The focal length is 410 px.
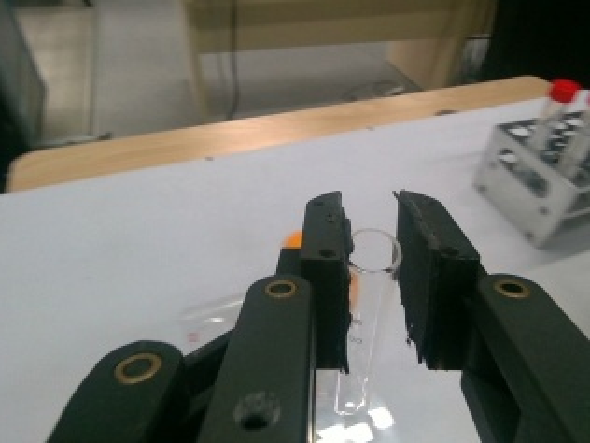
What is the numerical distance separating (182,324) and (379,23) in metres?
1.607

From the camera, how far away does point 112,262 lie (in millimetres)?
340

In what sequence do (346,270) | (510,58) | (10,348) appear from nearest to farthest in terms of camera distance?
(346,270) < (10,348) < (510,58)

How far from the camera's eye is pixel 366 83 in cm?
213.3

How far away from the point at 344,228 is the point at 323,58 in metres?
2.442

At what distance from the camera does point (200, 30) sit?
1461mm

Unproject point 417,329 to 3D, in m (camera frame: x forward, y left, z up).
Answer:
(0.088, -0.027, -0.024)

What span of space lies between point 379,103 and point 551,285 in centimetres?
36.2

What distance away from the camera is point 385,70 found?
2.273 meters

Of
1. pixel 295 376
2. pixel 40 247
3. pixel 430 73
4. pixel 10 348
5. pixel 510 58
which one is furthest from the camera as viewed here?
pixel 430 73

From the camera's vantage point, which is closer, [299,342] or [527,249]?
[299,342]

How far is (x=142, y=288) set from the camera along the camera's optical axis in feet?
1.052

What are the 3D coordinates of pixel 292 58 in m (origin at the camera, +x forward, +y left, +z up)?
(2.325, 0.012, 0.931)

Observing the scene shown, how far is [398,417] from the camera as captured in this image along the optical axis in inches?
9.83

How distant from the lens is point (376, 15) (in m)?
1.564

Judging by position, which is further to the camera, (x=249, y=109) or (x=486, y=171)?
(x=249, y=109)

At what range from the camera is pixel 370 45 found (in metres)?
2.518

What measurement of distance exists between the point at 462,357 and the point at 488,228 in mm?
331

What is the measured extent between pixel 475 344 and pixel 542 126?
33.1cm

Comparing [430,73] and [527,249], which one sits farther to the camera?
[430,73]

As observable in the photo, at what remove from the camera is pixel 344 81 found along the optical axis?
7.046ft

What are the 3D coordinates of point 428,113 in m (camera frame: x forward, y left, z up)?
(0.575, -0.195, 0.158)

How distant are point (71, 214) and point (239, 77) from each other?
1.894m
